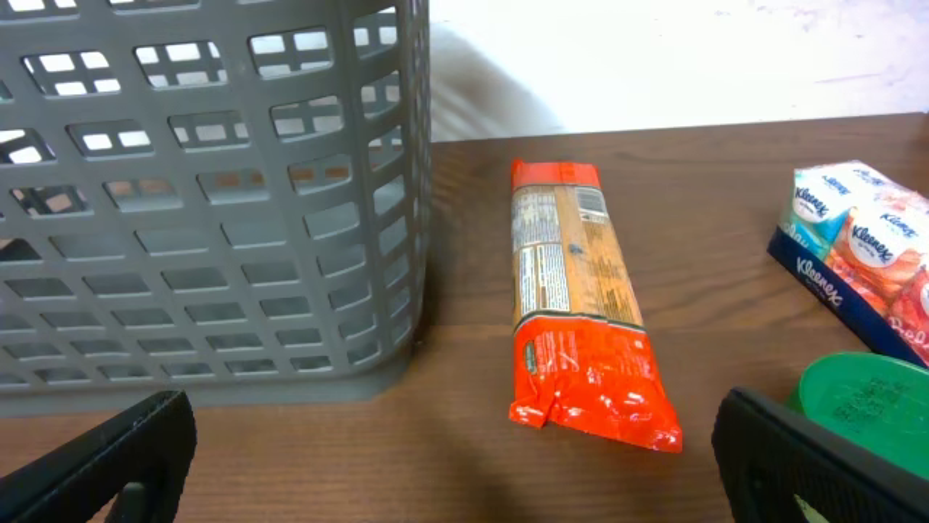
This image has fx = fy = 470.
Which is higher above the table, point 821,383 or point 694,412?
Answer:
point 821,383
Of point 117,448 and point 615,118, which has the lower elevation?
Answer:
point 615,118
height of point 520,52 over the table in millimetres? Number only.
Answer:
102
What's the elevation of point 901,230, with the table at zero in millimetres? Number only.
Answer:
73
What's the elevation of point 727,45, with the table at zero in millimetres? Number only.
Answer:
96
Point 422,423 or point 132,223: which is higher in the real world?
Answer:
point 132,223
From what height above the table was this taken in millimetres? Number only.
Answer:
247
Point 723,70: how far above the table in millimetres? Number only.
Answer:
67
